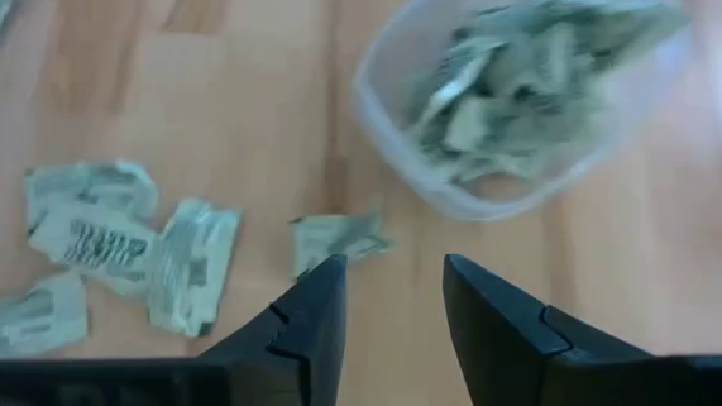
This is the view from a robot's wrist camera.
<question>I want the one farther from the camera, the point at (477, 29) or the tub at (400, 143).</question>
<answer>the point at (477, 29)</answer>
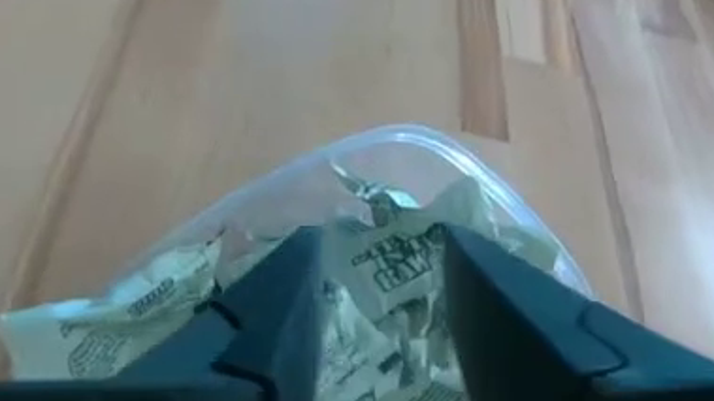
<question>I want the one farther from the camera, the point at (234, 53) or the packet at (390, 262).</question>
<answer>the point at (234, 53)</answer>
